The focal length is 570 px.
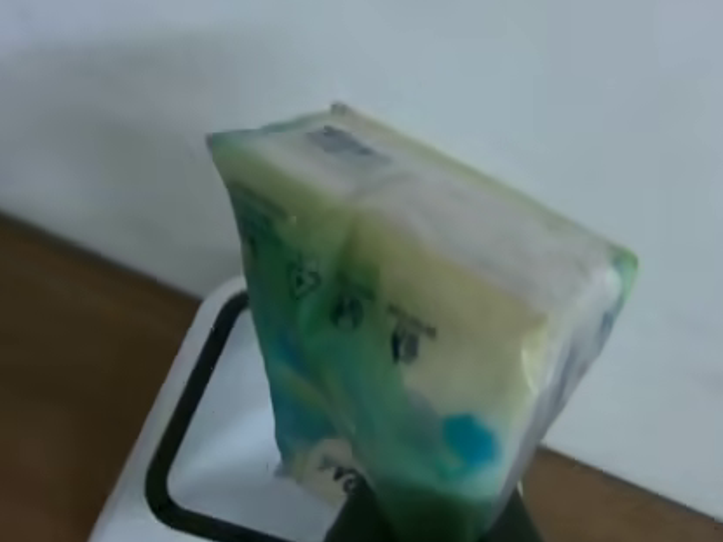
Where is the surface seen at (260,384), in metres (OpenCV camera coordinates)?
(-0.035, 0.041, 0.208)

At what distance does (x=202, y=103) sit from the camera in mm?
230

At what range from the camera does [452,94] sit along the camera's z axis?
190mm

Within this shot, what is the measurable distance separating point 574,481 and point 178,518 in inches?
8.32

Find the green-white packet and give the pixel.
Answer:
(399,314)

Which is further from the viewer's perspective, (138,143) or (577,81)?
(138,143)

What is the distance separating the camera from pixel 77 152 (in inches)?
10.73

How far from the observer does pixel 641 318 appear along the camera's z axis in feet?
0.739

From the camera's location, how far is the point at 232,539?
186mm

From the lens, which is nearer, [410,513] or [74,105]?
[410,513]

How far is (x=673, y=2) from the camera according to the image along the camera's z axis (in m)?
0.147

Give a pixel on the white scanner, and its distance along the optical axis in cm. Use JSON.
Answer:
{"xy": [164, 478], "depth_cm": 19.2}

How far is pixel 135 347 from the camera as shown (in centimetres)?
29.2

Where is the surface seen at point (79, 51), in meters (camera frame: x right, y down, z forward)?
(-0.108, -0.085, 0.233)

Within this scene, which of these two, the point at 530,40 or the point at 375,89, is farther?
the point at 375,89

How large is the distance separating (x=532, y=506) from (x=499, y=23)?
23.5cm

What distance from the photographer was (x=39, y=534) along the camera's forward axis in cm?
23.4
